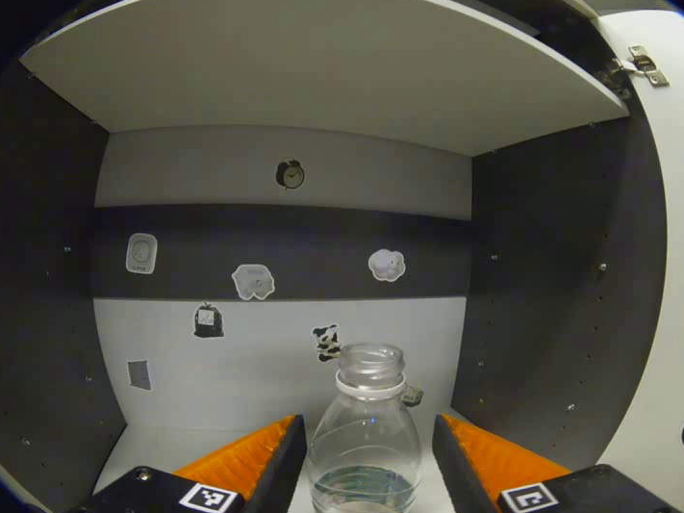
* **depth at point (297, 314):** 13 inches
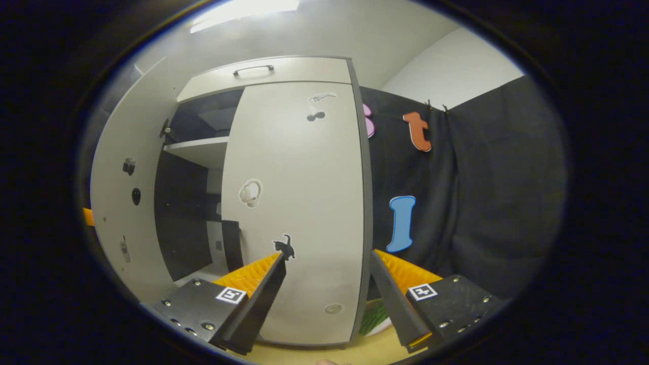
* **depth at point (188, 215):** 15 inches
